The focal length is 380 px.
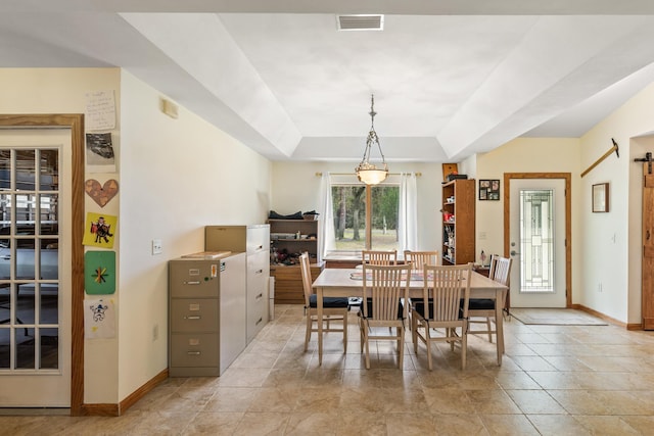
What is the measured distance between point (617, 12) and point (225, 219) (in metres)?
3.97

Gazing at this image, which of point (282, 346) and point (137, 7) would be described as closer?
point (137, 7)

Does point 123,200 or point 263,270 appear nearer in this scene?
point 123,200

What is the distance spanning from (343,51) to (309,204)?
4.05 m

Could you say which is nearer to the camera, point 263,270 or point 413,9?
point 413,9

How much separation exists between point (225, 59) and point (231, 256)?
70.2 inches

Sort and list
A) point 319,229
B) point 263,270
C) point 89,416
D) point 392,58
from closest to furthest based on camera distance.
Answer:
point 89,416 < point 392,58 < point 263,270 < point 319,229

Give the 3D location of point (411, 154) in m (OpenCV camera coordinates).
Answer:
(1.41, -1.06, 6.29)

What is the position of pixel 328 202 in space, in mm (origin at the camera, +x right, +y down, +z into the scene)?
(28, -281, 6898)

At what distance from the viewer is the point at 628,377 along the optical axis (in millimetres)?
3340

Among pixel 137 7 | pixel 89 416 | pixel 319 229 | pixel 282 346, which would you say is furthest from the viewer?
pixel 319 229

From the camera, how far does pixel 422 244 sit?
688 centimetres

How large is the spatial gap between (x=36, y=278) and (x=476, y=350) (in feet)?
13.2

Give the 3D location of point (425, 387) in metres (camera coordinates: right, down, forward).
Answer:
(0.82, 1.42, 3.15)

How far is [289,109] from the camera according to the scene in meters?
4.81

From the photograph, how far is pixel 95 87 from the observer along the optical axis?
265 cm

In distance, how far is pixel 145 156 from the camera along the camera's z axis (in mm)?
2941

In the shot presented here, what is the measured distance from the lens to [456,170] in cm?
676

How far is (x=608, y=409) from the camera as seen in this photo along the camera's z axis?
9.09 ft

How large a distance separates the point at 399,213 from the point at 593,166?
3.00 meters

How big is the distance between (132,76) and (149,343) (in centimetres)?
207

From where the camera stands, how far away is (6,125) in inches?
105

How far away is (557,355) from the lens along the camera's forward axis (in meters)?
3.86
